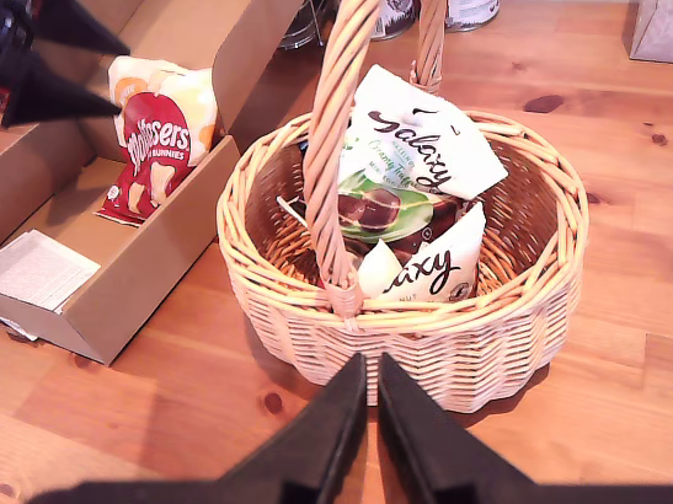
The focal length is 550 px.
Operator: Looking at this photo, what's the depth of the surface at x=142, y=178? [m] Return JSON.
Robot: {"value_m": 0.497}
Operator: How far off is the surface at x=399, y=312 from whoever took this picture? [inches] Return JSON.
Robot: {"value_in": 10.5}
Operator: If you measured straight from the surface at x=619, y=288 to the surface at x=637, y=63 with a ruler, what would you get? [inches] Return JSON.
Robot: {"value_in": 11.8}
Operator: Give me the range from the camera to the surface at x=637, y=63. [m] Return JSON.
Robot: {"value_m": 0.563}
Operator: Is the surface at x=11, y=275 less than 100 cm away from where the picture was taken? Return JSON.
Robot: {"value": true}
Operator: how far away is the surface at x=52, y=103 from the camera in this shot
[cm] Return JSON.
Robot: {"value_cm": 44.4}
